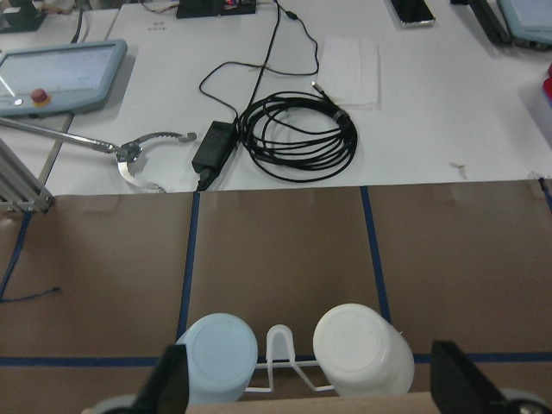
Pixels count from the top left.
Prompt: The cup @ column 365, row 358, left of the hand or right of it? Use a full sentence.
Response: With the gripper as reference, the cup @ column 365, row 358 sits to the right.

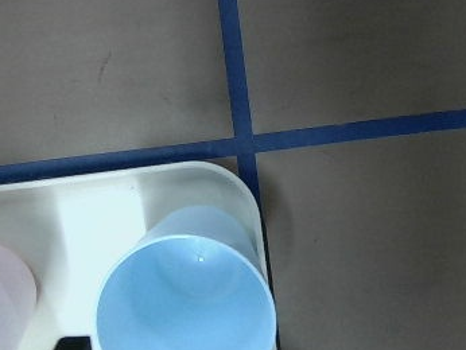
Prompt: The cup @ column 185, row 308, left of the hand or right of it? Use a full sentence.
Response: With the gripper as reference, the cup @ column 185, row 308 sits to the left.

